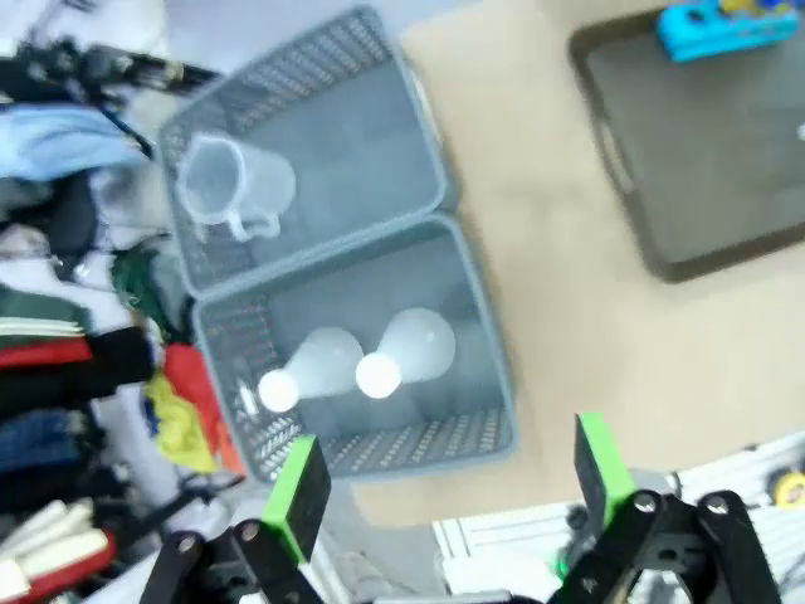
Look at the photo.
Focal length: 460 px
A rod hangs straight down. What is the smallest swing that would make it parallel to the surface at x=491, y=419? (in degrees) 2°
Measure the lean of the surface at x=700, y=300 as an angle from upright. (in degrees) 90°
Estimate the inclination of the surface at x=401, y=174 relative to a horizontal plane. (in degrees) 1°
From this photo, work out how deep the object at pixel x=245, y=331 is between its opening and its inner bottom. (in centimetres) 11.9 centimetres
